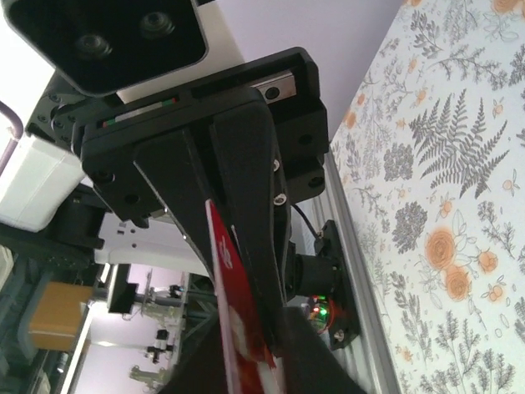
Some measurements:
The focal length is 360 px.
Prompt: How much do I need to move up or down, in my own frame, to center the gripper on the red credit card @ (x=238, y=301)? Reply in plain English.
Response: The up/down offset of the red credit card @ (x=238, y=301) from the tool axis, in the tool frame, is 1 centimeter up.

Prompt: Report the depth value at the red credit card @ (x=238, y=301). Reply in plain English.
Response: In this image, the depth of the red credit card @ (x=238, y=301) is roughly 9 centimeters.

